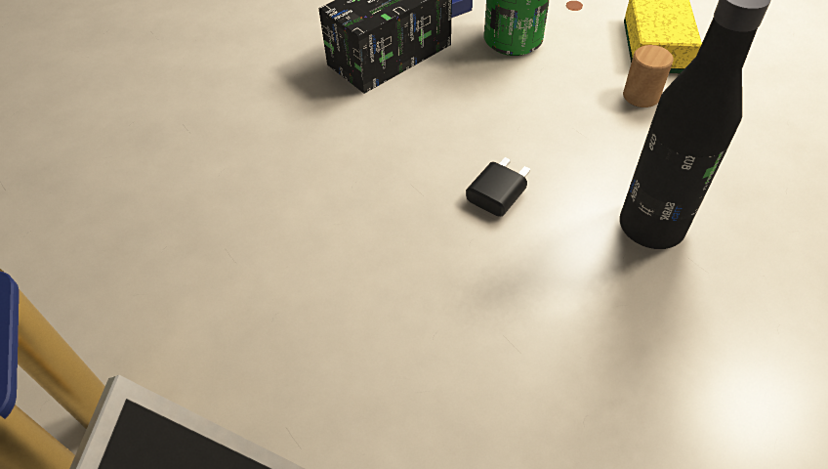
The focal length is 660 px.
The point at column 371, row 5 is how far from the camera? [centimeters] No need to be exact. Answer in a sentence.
The z-distance from the camera to the point at column 371, row 5 is 70 cm.

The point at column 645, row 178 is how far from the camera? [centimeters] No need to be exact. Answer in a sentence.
The z-distance from the camera to the point at column 645, row 178 is 54 cm.

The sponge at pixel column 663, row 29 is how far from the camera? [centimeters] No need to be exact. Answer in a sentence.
The z-distance from the camera to the sponge at pixel column 663, row 29 is 72 cm.

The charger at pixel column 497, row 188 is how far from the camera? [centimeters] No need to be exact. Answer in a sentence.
The z-distance from the camera to the charger at pixel column 497, row 188 is 61 cm.

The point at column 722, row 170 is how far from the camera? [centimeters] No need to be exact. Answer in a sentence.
The z-distance from the camera to the point at column 722, row 170 is 64 cm.

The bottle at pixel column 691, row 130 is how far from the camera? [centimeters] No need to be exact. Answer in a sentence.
The z-distance from the camera to the bottle at pixel column 691, row 130 is 48 cm.

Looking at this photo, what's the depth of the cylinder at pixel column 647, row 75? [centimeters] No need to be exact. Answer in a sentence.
The z-distance from the camera to the cylinder at pixel column 647, row 75 is 67 cm.

